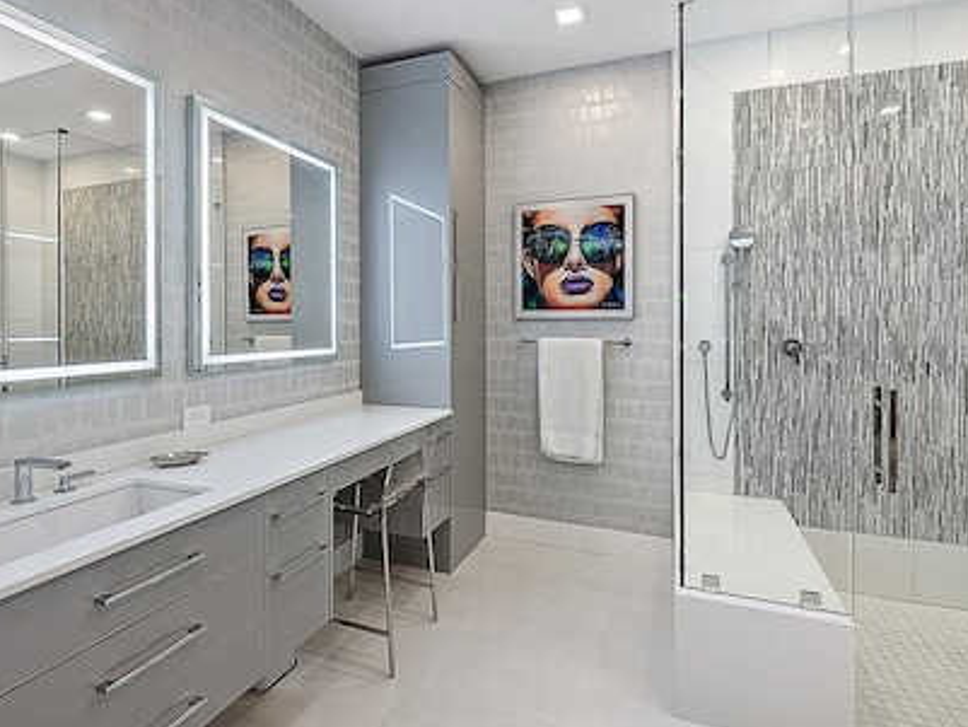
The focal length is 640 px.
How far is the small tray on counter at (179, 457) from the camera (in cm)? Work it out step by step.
Endpoints: (149, 461), (209, 453)
Real size ≈ 19.2 cm
Size in the image = √((209 - 149)² + (461 - 453)²) = 61 px
Distance from the camera = focal length × real size / size in the image = 640 × 19.2 / 61 = 201.4 cm
